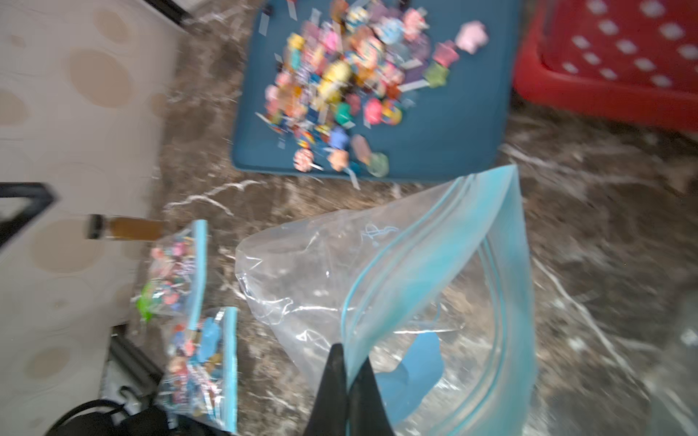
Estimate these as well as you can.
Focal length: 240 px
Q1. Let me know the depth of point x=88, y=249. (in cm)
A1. The depth is 52.8 cm.

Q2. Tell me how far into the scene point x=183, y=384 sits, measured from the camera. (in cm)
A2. About 37.3 cm from the camera.

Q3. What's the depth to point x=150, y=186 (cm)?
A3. I'd estimate 61.3 cm.

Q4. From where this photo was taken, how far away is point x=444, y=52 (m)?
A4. Approximately 0.243 m.

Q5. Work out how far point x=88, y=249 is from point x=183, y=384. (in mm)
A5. 388 mm or so.

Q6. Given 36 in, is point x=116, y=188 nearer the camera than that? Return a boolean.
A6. True

